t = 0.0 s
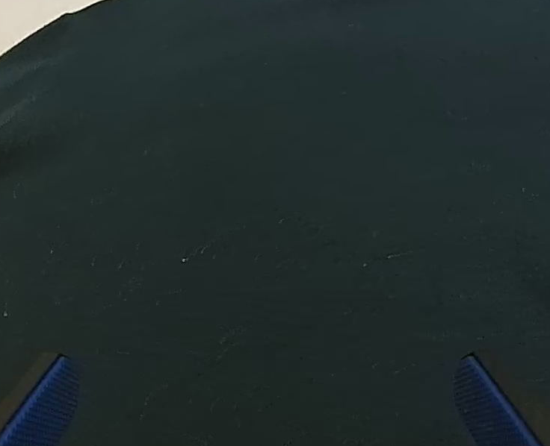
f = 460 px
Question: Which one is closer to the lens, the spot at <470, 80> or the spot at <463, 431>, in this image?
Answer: The spot at <463, 431>.

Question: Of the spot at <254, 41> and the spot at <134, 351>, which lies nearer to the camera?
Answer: The spot at <134, 351>.

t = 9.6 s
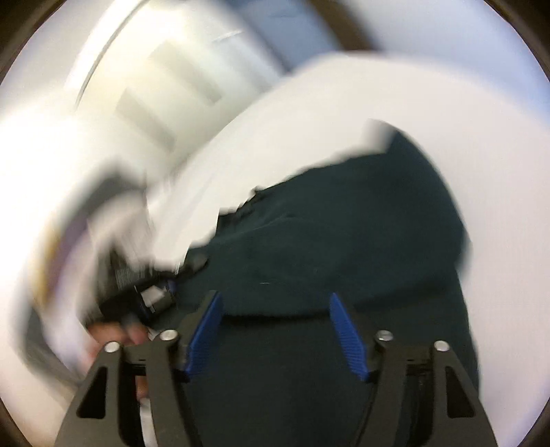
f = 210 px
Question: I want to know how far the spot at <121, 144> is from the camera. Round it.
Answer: Approximately 193 cm.

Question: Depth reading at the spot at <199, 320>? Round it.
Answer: Approximately 9 cm.

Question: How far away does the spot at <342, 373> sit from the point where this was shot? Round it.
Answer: Approximately 13 cm.

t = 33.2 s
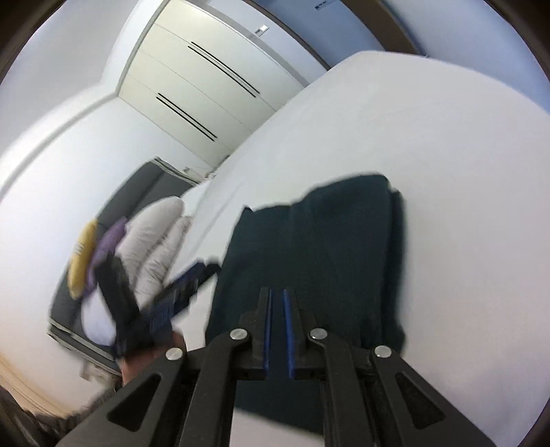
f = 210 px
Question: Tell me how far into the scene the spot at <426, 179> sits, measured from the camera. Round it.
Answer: Approximately 17 cm.

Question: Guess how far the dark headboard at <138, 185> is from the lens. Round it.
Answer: Approximately 170 cm.

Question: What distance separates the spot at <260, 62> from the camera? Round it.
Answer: Approximately 161 cm.

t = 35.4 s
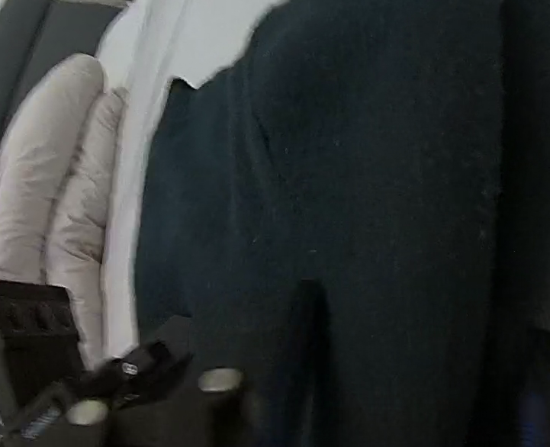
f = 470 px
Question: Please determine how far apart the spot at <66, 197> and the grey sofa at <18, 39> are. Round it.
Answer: Approximately 122 cm.

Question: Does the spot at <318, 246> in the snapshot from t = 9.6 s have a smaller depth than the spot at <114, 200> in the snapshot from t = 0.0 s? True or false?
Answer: True.

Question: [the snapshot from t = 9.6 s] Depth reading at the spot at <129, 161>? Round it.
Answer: Approximately 200 cm.

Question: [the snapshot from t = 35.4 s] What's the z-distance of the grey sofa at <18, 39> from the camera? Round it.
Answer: Approximately 173 cm.

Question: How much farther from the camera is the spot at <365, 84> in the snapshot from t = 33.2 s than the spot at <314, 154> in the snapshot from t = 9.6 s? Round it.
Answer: 9 cm.

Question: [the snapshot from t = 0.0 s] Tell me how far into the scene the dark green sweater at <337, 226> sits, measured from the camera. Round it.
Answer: Approximately 20 cm.

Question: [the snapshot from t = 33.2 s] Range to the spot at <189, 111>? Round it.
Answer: Approximately 208 cm.

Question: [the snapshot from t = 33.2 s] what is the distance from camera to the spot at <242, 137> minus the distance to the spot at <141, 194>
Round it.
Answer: Approximately 65 cm.

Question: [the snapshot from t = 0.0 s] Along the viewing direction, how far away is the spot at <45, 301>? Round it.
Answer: Approximately 21 cm.

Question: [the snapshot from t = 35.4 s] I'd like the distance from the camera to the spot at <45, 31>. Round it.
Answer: Approximately 179 cm.

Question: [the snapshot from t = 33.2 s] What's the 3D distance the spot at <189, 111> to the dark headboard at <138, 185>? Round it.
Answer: Approximately 113 cm.

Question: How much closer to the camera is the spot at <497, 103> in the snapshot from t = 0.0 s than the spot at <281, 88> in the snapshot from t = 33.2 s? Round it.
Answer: 160 cm.

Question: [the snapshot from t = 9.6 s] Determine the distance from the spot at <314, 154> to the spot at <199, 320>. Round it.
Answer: Approximately 33 cm.

